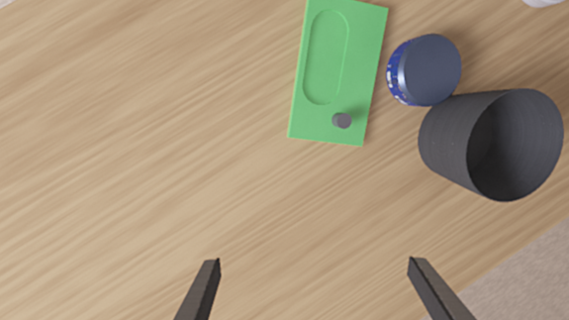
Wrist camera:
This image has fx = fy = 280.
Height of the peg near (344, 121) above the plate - 0.8in
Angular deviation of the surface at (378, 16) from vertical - 90°
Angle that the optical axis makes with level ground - 74°
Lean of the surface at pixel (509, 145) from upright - 5°
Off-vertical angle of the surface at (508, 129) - 5°
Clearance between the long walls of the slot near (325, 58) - 1.8in
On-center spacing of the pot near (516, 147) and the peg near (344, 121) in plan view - 7.0in
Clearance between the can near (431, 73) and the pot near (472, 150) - 0.3in
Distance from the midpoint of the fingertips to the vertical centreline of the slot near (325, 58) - 5.3in
